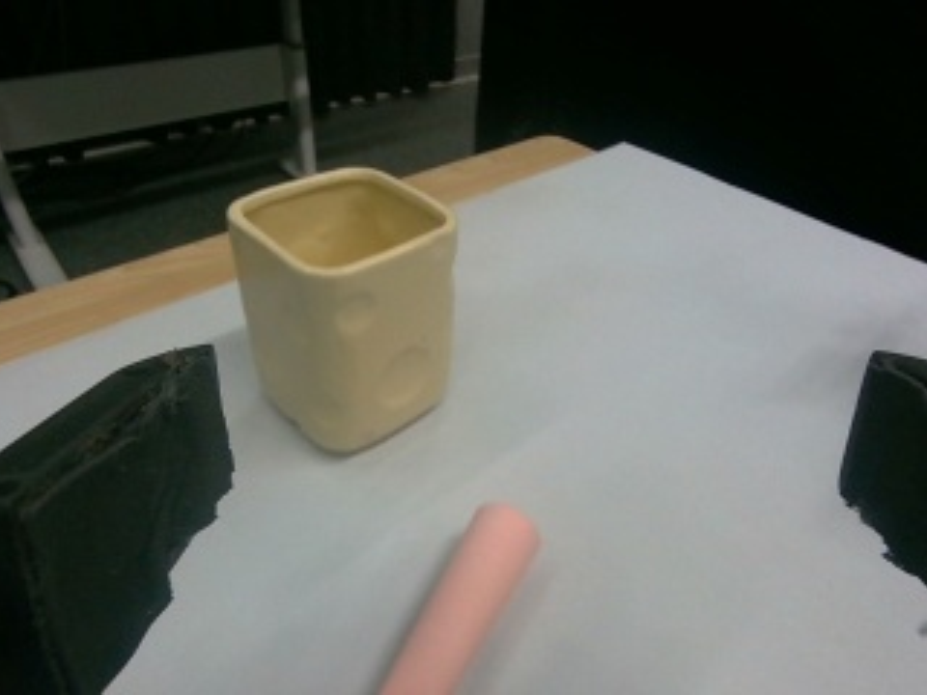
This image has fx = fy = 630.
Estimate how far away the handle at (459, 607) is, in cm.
22.6
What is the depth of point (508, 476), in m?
0.309
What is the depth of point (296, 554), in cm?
26.9
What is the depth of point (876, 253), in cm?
51.2
